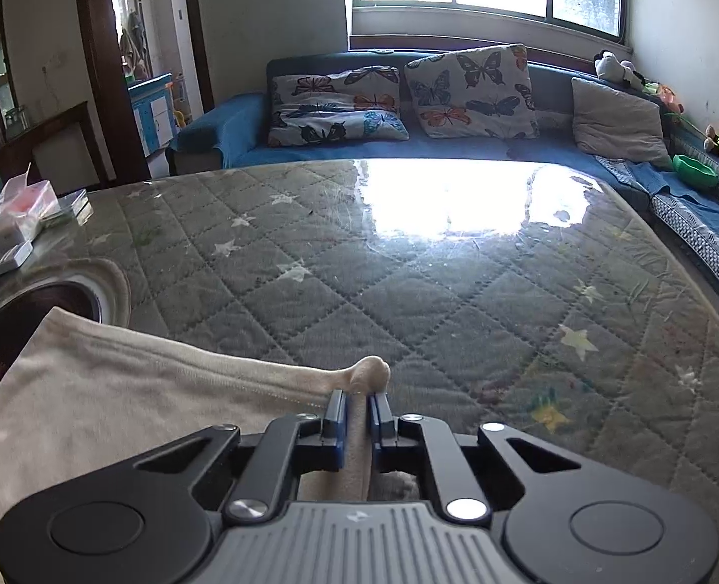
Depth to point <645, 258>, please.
26.5 cm
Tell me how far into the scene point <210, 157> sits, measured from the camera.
116.4 cm
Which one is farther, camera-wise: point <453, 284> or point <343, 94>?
point <343, 94>
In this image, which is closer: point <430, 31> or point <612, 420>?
point <612, 420>
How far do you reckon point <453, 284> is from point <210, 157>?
118.2 cm
